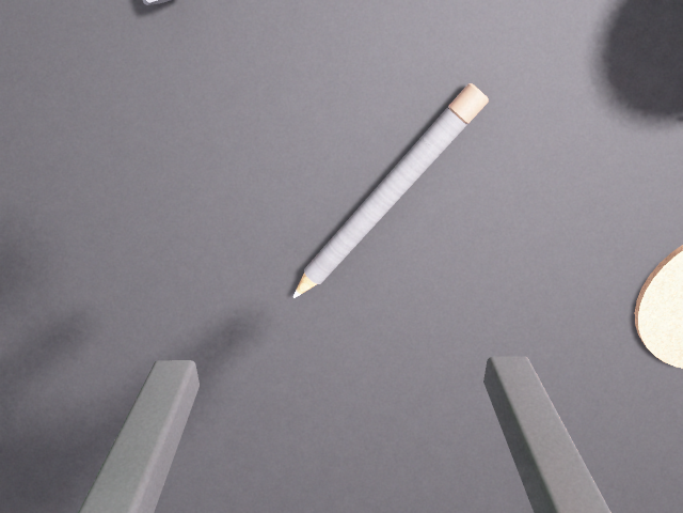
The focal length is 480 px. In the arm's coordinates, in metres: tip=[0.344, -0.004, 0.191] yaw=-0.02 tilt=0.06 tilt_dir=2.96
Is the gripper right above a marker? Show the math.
Marker: pixel (394, 185)
Where the gripper would land: (354, 185)
Gap right in the picture ≈ 0.020 m
Gap up in the picture ≈ 0.004 m
Picture right, in the arm's axes = (cos(yaw), sin(yaw)) = (cos(-0.02), sin(-0.02)) = (1.000, -0.020)
Picture up, in the arm's axes = (-sin(yaw), cos(yaw)) = (0.020, 1.000)
Move = gap right · picture right + gap up · picture up = 0.020 · (1.000, -0.020) + 0.004 · (0.020, 1.000) = (0.020, 0.004) m
New position = tip + move = (0.344, -0.004) + (0.020, 0.004) = (0.364, 0.000) m
Distance to move = √(0.020² + 0.004²) = 0.02040 m
Lined up (within 0.02 m)? 0.02040 ≥ 0.02, so no
